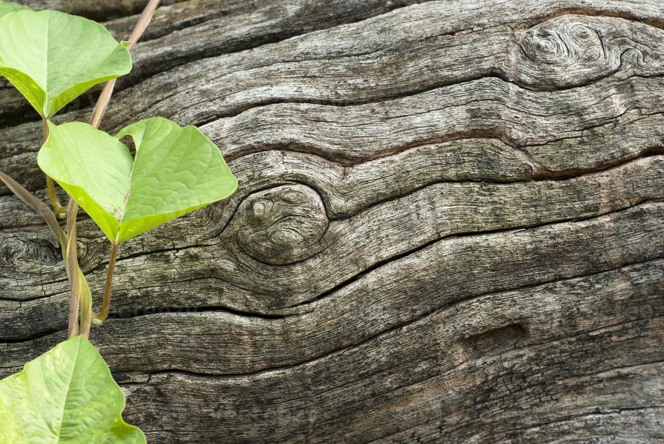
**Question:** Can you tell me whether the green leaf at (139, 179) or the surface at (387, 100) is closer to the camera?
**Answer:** the green leaf at (139, 179)

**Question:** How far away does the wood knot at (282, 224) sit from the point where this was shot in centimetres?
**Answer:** around 25.8cm

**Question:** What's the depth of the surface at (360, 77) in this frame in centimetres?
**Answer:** around 29.1cm

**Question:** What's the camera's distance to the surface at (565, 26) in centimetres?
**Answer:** around 29.0cm

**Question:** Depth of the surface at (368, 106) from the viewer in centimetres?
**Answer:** around 28.6cm

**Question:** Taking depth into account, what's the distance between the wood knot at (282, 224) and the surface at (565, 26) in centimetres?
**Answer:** around 15.8cm

